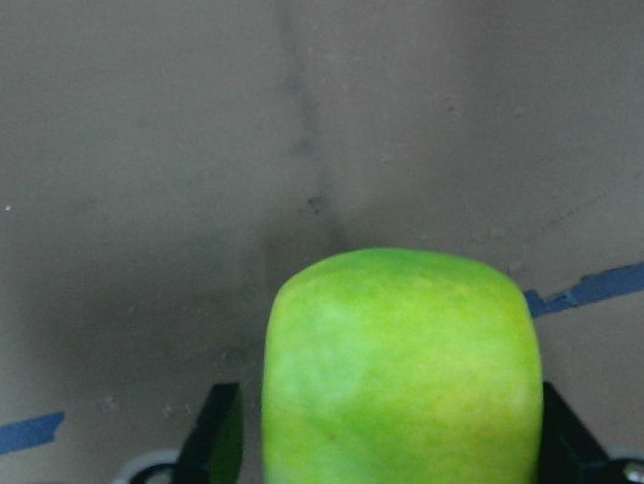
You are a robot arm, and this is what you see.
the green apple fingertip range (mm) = 41
